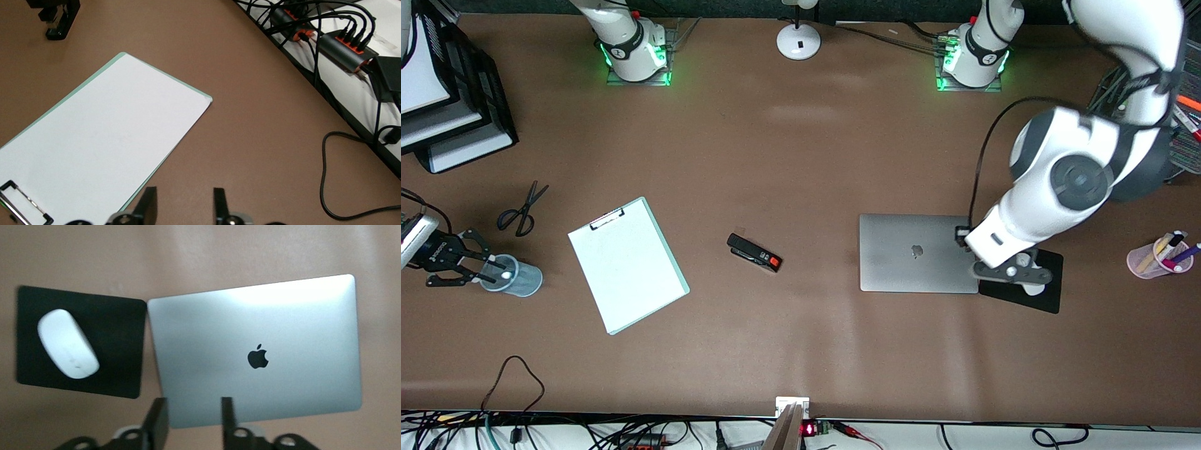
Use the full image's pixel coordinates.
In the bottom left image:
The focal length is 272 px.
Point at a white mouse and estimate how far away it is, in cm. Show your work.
Position in the image: (68, 343)
Endpoints: (47, 313), (85, 377)
Size in pixels = sqrt((85 - 47)^2 + (377 - 313)^2) = 74 px
True size: about 11.3 cm
Distance = focal length * true size / size in pixels = 272 * 11.3 / 74 = 41.5 cm
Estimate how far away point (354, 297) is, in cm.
39.3
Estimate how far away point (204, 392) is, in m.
0.423
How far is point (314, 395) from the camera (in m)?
0.416
